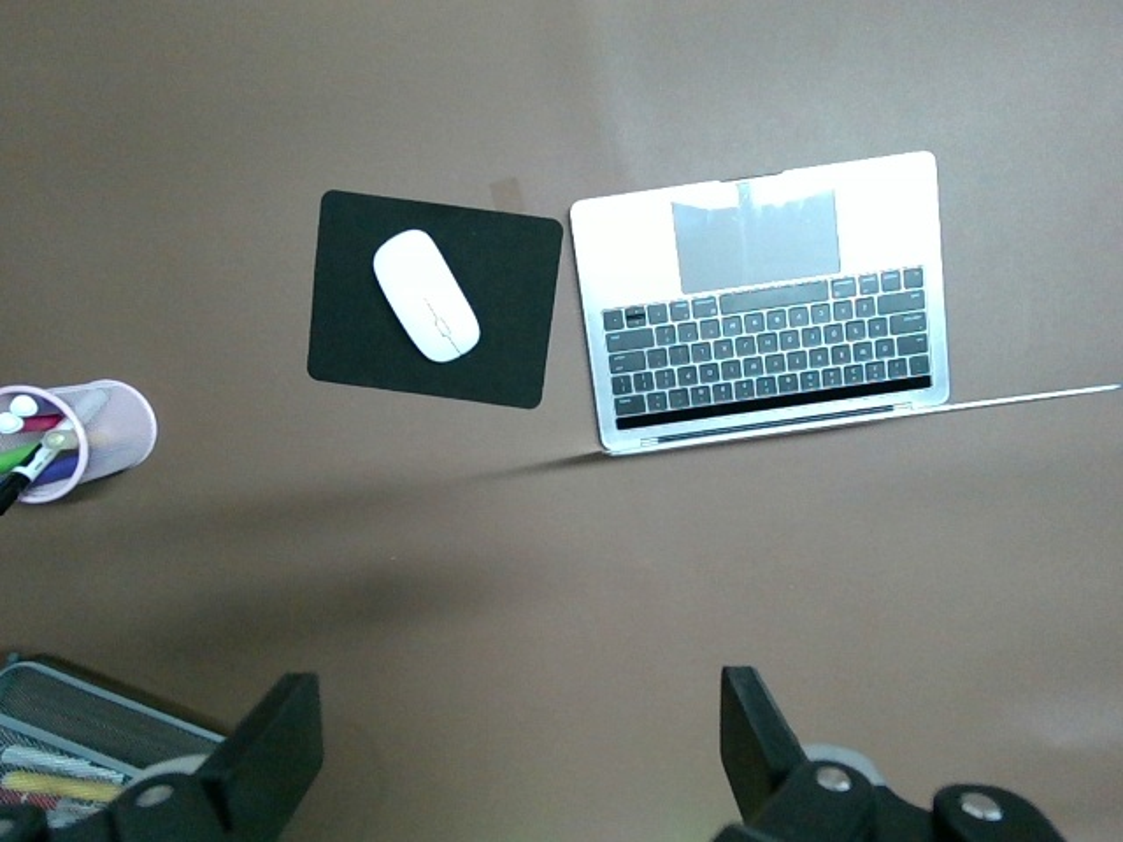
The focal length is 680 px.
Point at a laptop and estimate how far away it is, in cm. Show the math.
Location: (765, 306)
Edge pixels: (586, 329), (942, 279)
Size in pixels = √((942 - 586)² + (329 - 279)²) = 359 px
Physical size ≈ 30.1 cm
Depth = focal length × physical size / size in pixels = 680 × 30.1 / 359 = 57.0 cm
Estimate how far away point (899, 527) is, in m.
0.602
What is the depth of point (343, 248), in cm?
57.6
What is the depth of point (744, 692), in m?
0.134
